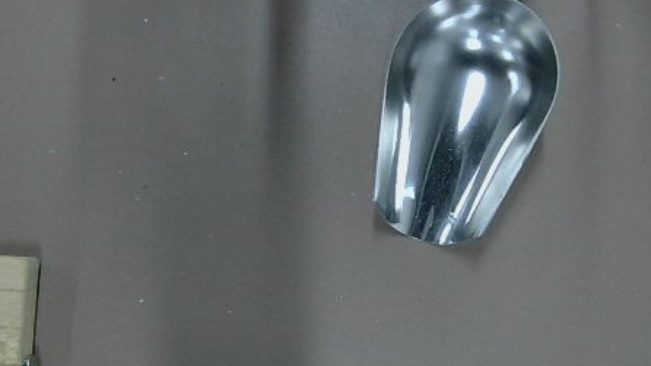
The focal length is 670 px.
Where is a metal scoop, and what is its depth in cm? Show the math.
Position in the image: (473, 75)
Opposite edges: (405, 30), (556, 71)
Span in the image = sqrt((556 - 405)^2 + (71 - 30)^2) = 156 px
Actual span: about 8.7 cm
Depth = focal length * actual span / span in the image = 670 * 8.7 / 156 = 37.4 cm
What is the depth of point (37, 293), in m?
0.41
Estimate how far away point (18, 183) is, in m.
0.42
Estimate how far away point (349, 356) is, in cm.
40.3
